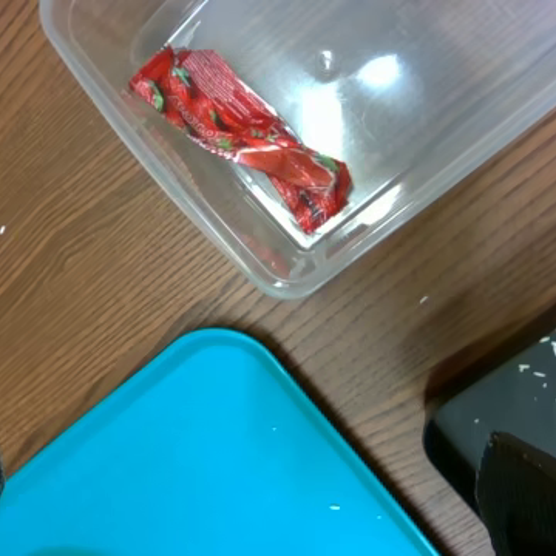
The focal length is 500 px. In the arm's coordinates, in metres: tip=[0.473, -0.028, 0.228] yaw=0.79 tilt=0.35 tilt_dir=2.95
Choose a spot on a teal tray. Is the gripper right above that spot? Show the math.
Teal tray: pixel (204, 465)
Spot straight below the gripper: (310, 281)
Gap right in the image ~ -0.071 m
Gap up in the image ~ -0.135 m
Image right, in the arm's axes = (cos(yaw), sin(yaw)) = (cos(0.79), sin(0.79)) = (0.704, 0.710)
Image up, in the arm's axes = (-sin(yaw), cos(yaw)) = (-0.710, 0.704)
Move = gap right * image right + gap up * image up = -0.071 * (0.704, 0.710) + (-0.135) * (-0.710, 0.704) = (0.046, -0.145) m
New position = tip + move = (0.473, -0.028) + (0.046, -0.145) = (0.519, -0.173) m
Length of the move = sqrt(0.046**2 + (-0.145)**2) = 0.152 m
Lined up (within 0.02 m)? 0.152 >= 0.02, so no
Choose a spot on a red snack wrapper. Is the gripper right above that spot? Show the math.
Red snack wrapper: pixel (187, 84)
Spot straight below the gripper: (310, 281)
Gap right in the image ~ -0.067 m
Gap up in the image ~ 0.113 m
Image right, in the arm's axes = (cos(yaw), sin(yaw)) = (cos(0.79), sin(0.79)) = (0.704, 0.710)
Image up, in the arm's axes = (-sin(yaw), cos(yaw)) = (-0.710, 0.704)
Move = gap right * image right + gap up * image up = -0.067 * (0.704, 0.710) + 0.113 * (-0.710, 0.704) = (-0.127, 0.032) m
New position = tip + move = (0.473, -0.028) + (-0.127, 0.032) = (0.346, 0.004) m
Length of the move = sqrt((-0.127)**2 + 0.032**2) = 0.131 m
Lined up (within 0.02 m)? 0.131 >= 0.02, so no
